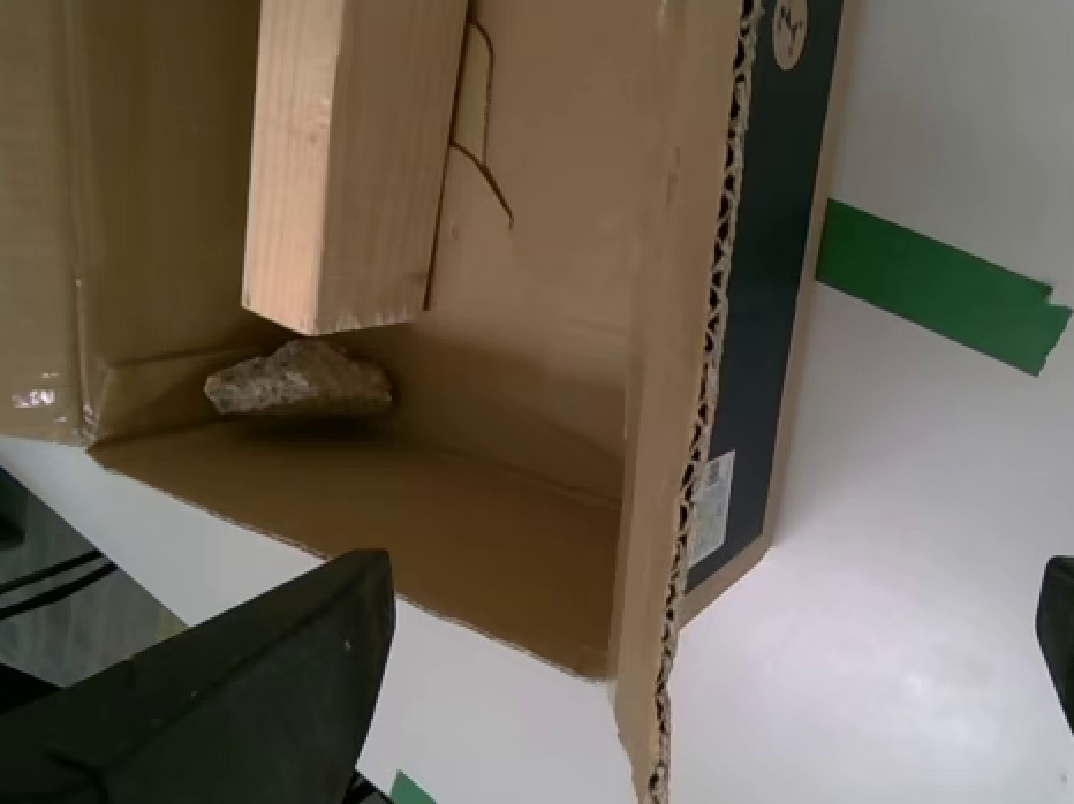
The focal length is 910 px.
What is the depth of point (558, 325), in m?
0.332
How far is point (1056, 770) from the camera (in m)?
0.286
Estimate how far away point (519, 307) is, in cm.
33.9
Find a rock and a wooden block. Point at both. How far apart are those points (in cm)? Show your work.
Rock: pixel (309, 378), depth ≈ 34.4 cm
Wooden block: pixel (360, 38), depth ≈ 28.3 cm
Gap across the image ≈ 11.1 cm
Depth gap = 34.4 − 28.3 = 6.1 cm
Total distance = √(gap across the image² + depth gap²) = √(11.1² + 6.1²) = 12.7 cm
